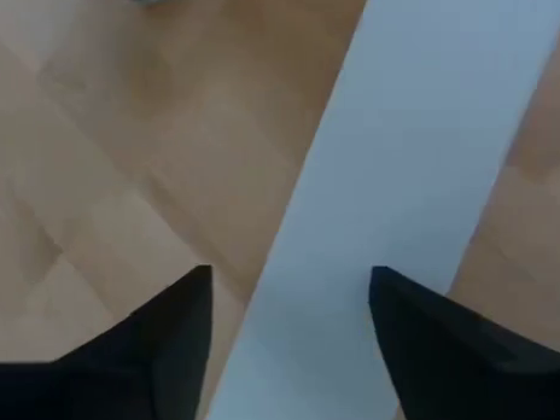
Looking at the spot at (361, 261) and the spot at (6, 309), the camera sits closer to the spot at (361, 261).
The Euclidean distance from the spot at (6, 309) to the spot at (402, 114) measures 19 centimetres.
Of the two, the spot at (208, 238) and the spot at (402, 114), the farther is the spot at (208, 238).
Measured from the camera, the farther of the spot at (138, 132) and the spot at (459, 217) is the spot at (138, 132).
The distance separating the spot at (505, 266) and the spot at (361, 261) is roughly 4 centimetres.
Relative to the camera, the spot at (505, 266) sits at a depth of 12 centimetres.
